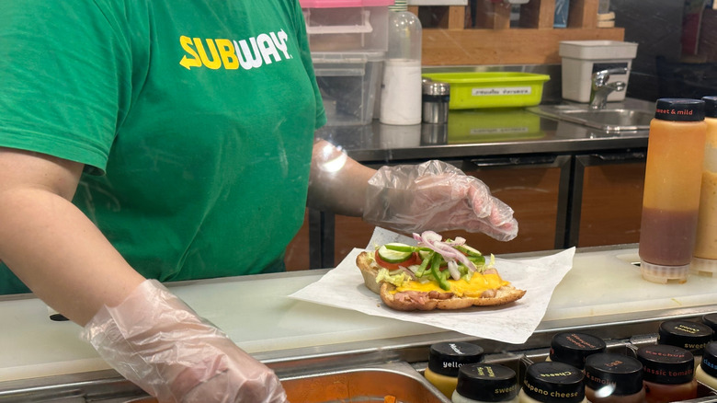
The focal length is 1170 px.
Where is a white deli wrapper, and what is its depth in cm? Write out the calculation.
Position in the image: (458, 321)
Opposite edges: (292, 293), (549, 299)
Span in the image = √((549 - 292)² + (299 - 293)²) = 257 px
Real span ≈ 27.0 cm
Depth = focal length × real span / span in the image = 1170 × 27.0 / 257 = 122.9 cm
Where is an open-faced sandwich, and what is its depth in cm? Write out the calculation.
Position in the image: (435, 275)
Opposite edges: (356, 262), (523, 290)
Span in the image = √((523 - 356)² + (290 - 262)²) = 169 px
Real span ≈ 18.1 cm
Depth = focal length × real span / span in the image = 1170 × 18.1 / 169 = 125.3 cm
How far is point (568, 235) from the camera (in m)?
2.39
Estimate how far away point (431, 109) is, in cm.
253.5
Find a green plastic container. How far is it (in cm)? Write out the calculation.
Position in the image: (492, 88)
Opposite edges: (423, 76), (541, 90)
Span in the image = √((541 - 423)² + (90 - 76)²) = 119 px
Real span ≈ 27.6 cm
Depth = focal length × real span / span in the image = 1170 × 27.6 / 119 = 271.4 cm
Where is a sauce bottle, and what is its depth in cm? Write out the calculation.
Position in the image: (672, 189)
Opposite edges: (663, 282), (681, 98)
Span in the image = √((681 - 663)² + (282 - 98)²) = 185 px
Real span ≈ 19.8 cm
Depth = focal length × real span / span in the image = 1170 × 19.8 / 185 = 125.2 cm
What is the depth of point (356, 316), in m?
1.20
